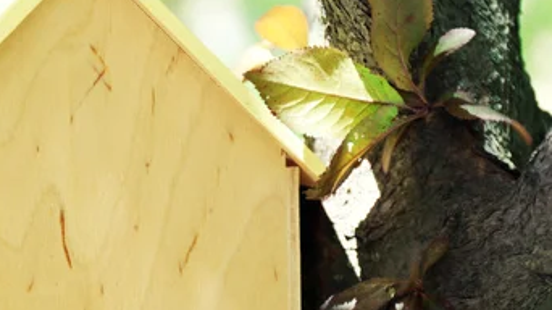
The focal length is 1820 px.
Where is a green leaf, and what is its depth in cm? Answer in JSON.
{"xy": [322, 91], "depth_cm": 71.4}
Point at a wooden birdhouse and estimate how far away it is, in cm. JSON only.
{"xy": [83, 247], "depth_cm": 70.7}
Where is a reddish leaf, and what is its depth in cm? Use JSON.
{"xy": [399, 18], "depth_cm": 70.8}
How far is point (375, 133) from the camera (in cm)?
71.4
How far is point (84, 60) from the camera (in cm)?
70.5
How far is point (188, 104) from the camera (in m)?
0.711
